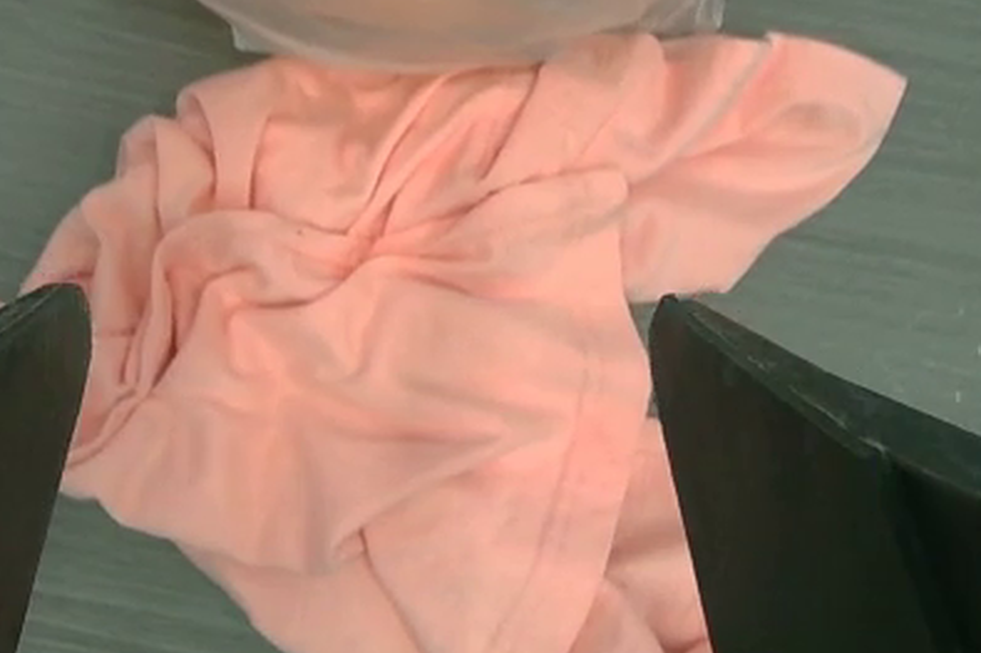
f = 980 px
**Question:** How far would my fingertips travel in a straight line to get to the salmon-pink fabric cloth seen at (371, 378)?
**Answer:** About 7.8 inches from the salmon-pink fabric cloth seen at (371, 378).

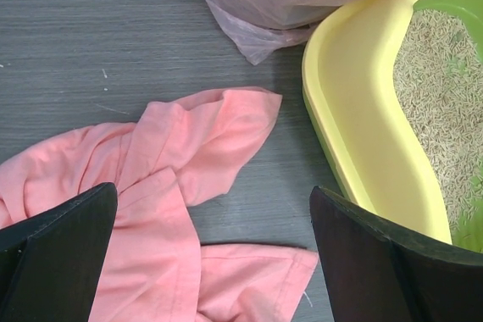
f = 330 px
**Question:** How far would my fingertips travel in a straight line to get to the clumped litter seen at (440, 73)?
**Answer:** About 15.1 inches from the clumped litter seen at (440, 73).

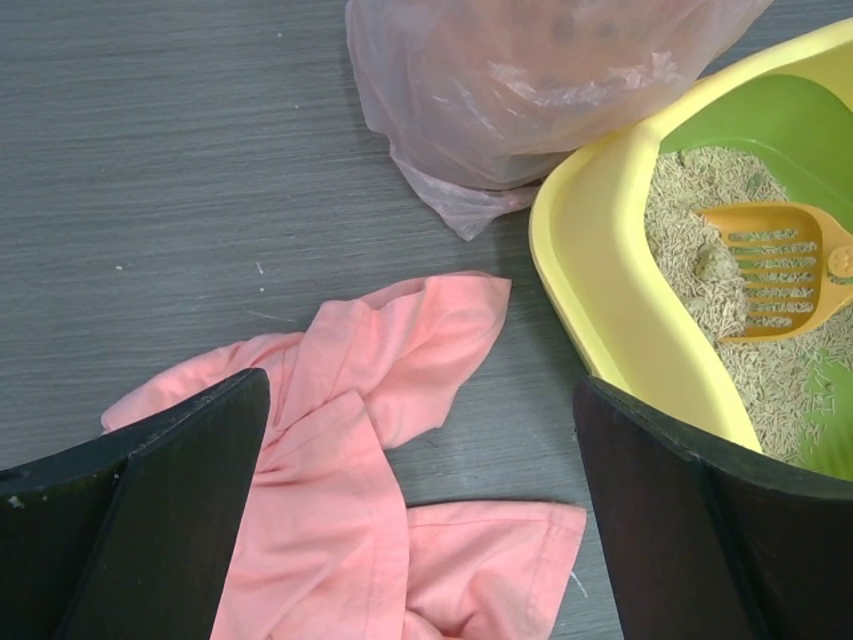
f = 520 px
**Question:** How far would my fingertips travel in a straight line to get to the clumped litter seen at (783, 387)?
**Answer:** About 14.9 inches from the clumped litter seen at (783, 387).

